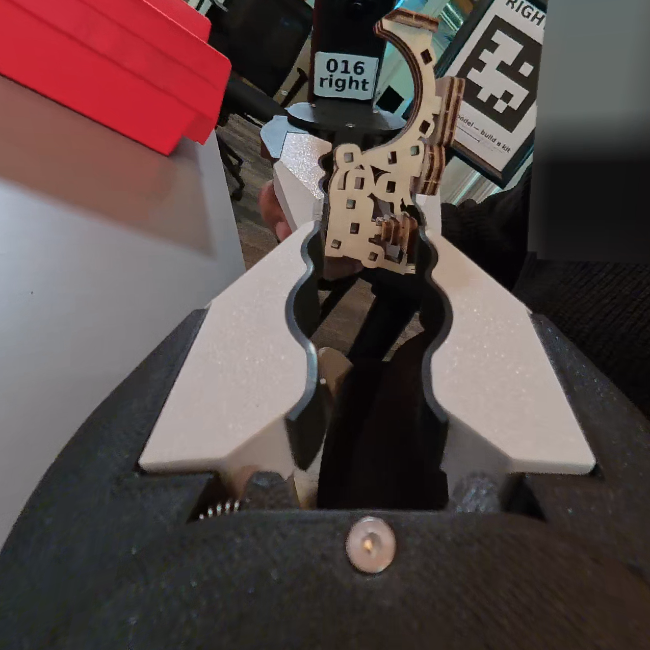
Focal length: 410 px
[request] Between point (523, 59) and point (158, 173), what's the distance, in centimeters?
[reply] 68.4 centimeters
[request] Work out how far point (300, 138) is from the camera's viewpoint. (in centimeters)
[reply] 21.1 centimeters
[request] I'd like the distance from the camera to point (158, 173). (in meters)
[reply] 0.337 meters
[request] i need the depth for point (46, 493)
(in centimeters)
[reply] 7.0 centimeters
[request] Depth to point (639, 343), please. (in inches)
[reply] 8.4 inches
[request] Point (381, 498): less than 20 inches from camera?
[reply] yes
